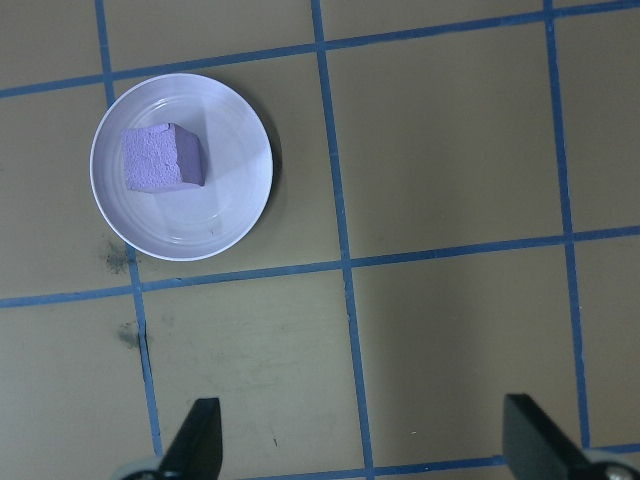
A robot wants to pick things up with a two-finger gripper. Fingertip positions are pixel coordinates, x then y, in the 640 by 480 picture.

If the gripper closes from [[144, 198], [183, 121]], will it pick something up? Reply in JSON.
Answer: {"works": true}

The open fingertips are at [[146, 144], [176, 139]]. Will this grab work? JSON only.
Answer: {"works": false, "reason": "too_narrow"}

